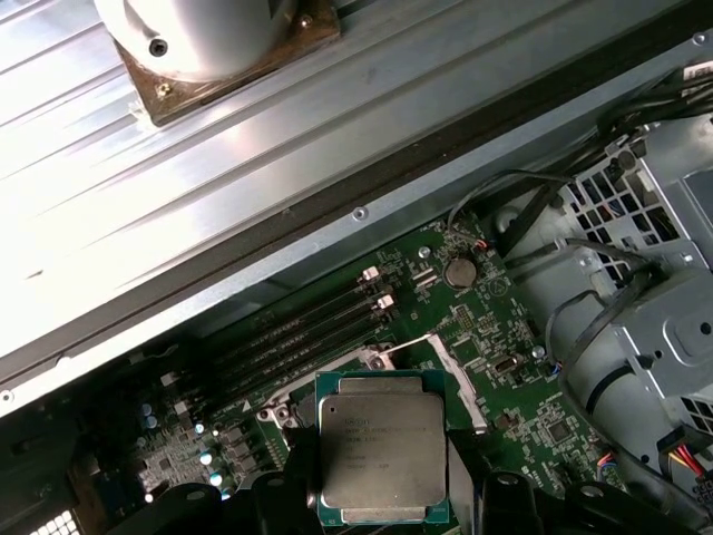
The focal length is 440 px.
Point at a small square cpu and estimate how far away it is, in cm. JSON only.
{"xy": [382, 420], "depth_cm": 14.9}
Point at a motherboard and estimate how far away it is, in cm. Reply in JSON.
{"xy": [431, 301], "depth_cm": 29.9}
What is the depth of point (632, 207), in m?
0.249
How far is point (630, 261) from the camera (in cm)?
25.5
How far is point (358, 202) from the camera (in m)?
0.155
